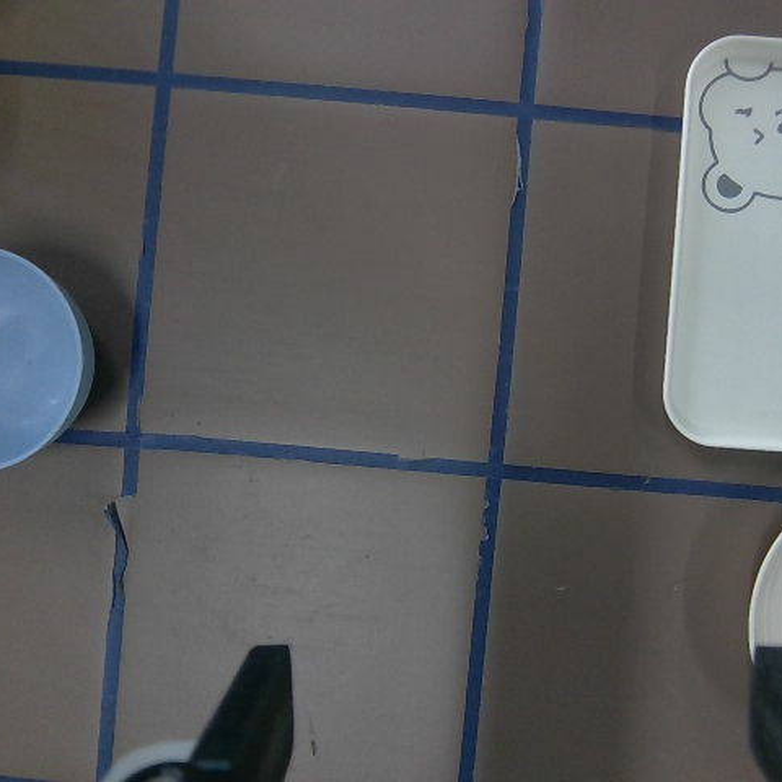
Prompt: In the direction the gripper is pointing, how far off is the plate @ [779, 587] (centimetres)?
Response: 32.1 centimetres forward.

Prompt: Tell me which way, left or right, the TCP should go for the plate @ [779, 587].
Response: The answer is right.

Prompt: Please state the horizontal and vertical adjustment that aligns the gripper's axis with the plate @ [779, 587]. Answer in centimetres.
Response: Move the gripper 19.7 centimetres right and 10.3 centimetres down.

